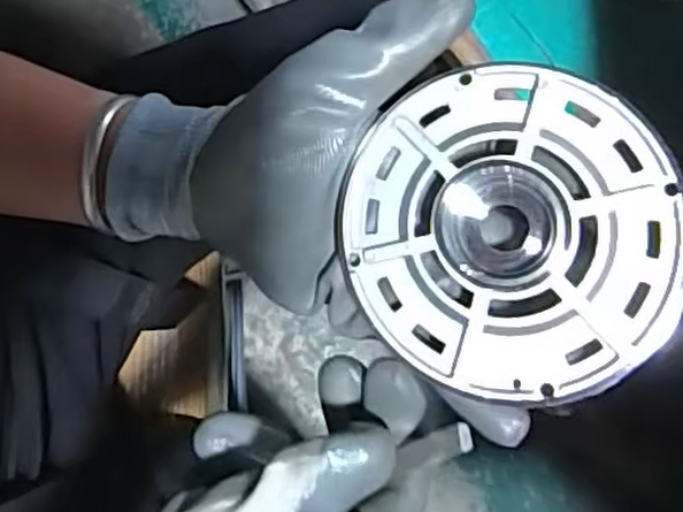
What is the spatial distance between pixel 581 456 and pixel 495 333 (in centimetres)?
80.7

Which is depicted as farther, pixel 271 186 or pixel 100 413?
pixel 100 413

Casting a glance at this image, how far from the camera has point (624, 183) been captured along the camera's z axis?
25.8cm

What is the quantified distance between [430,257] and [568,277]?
4.4 centimetres

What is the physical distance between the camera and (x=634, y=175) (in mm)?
258

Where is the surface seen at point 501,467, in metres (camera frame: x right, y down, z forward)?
(0.210, 0.271, 1.124)

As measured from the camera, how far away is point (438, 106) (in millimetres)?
275

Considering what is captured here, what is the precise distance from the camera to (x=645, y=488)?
0.962 meters

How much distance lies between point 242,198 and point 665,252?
145mm

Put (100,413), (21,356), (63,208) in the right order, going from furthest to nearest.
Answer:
(100,413), (21,356), (63,208)

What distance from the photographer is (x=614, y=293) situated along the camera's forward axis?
0.848 ft

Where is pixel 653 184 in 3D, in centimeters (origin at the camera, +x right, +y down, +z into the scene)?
(9.9, -2.4, 25.6)

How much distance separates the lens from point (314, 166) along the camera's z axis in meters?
0.278

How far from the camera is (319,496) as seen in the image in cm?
24.9

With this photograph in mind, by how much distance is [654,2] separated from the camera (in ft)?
1.474

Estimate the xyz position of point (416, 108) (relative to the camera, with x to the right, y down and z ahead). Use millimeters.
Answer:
(26, -53, 275)

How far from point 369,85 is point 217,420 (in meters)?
0.126

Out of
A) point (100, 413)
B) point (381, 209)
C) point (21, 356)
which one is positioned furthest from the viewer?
point (100, 413)

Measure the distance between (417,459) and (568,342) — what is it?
0.061 m

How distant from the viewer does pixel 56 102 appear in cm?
30.6

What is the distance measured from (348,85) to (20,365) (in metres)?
0.284

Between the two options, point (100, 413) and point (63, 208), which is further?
point (100, 413)
